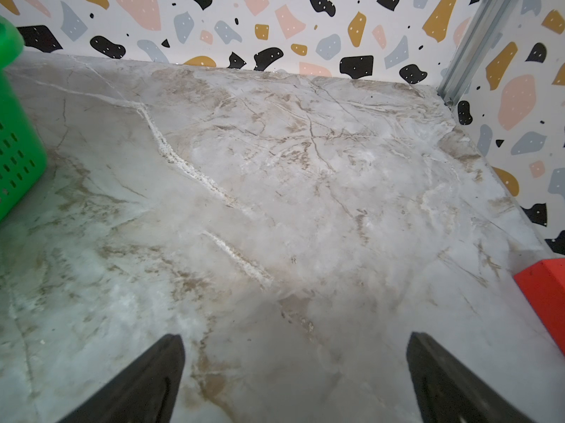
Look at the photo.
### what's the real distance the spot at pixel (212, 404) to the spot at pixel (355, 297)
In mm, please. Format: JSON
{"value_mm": 105}

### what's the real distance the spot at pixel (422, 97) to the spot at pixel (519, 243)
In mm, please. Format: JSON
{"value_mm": 236}

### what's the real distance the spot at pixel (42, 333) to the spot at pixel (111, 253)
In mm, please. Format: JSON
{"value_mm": 53}

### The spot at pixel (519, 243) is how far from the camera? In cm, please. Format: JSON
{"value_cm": 20}

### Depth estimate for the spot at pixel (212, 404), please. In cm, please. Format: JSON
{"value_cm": 13}

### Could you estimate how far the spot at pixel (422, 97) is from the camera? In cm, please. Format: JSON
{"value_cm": 34}

